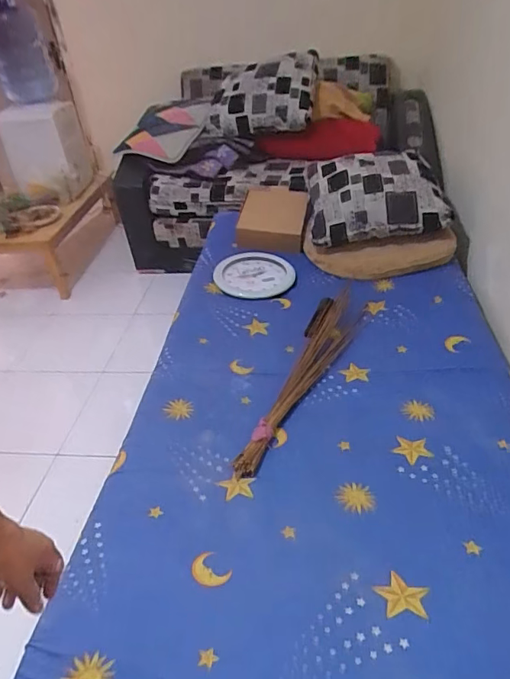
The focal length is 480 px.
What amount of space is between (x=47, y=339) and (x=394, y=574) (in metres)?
1.712

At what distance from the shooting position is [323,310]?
1.462 meters

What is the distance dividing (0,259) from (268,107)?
1340 millimetres

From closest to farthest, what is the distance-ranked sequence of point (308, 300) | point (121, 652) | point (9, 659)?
point (121, 652) → point (9, 659) → point (308, 300)

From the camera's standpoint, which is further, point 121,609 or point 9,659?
point 9,659

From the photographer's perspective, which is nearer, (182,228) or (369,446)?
(369,446)

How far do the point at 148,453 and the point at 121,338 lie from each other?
0.999 metres

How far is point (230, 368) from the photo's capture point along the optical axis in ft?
4.337

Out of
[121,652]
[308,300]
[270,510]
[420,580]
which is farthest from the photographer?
[308,300]

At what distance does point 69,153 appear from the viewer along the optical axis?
202.1 centimetres

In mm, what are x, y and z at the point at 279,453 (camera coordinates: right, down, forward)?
(55, 251, 1054)

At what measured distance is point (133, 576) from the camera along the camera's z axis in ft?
2.730

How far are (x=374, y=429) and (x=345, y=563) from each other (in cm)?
34.8

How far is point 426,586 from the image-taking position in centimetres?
76.7

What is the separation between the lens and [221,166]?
1.913 m

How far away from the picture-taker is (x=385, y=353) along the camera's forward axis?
131.8 centimetres

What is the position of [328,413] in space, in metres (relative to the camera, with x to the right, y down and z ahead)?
(0.178, 0.178, 1.161)

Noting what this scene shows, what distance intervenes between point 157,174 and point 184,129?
8.05 inches

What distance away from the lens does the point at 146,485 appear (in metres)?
1.002

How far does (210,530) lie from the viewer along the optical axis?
0.904m

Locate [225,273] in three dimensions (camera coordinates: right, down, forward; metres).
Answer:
(-0.100, -0.226, 1.638)

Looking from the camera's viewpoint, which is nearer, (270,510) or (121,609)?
(121,609)

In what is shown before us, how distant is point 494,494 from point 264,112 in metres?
1.473
